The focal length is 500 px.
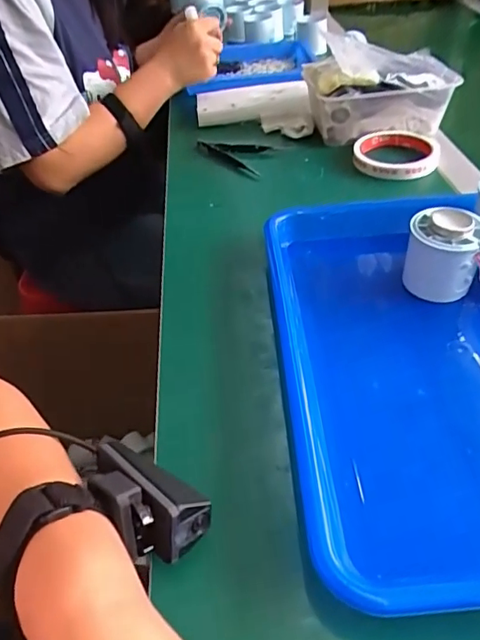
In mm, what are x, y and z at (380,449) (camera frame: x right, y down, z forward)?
(82, 75, 294)

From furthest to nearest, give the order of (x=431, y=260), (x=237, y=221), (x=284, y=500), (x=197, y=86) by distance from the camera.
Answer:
(x=197, y=86)
(x=237, y=221)
(x=431, y=260)
(x=284, y=500)

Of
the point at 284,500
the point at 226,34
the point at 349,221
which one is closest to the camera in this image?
the point at 284,500

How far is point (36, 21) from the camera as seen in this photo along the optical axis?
59.6 centimetres

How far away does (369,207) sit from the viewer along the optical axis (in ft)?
1.472

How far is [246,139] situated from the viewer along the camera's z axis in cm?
62.2

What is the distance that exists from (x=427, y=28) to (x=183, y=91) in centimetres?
69.7

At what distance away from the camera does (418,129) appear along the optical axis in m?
0.590

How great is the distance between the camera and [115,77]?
754mm

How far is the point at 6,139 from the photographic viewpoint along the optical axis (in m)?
0.617

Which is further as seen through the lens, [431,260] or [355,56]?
[355,56]

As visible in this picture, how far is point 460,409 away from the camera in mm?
314

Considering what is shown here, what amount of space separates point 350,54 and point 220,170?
228mm

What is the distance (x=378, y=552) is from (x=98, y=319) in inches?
26.18

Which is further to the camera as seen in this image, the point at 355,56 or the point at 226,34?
the point at 226,34

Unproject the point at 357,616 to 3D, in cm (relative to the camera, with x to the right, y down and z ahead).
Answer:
(5.6, 14.1, 24.0)

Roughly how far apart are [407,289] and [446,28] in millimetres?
984

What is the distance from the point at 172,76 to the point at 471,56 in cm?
87.1

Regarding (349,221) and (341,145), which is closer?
(349,221)

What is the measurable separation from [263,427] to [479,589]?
0.480ft

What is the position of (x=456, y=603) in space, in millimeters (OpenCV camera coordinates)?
(93, 121, 216)

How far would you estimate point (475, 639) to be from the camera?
23.1cm

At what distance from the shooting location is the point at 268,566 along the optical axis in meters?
0.260
